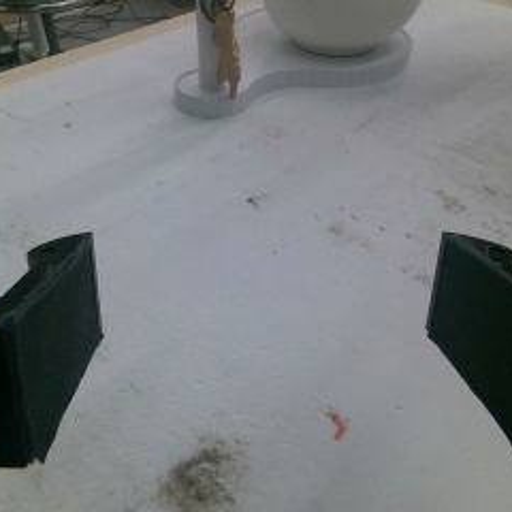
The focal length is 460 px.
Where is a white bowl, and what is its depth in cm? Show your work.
Pixel: (336, 26)
Edges: (278, 27), (402, 27)
Size in pixels = 402 − 278 = 124 px
Actual size ≈ 9.8 cm
Depth = focal length × actual size / size in pixels = 460 × 9.8 / 124 = 36.4 cm
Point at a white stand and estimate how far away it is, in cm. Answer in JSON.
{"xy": [282, 67], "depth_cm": 37.2}
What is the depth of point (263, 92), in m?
0.37
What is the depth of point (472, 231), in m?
0.25
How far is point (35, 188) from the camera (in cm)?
27.6
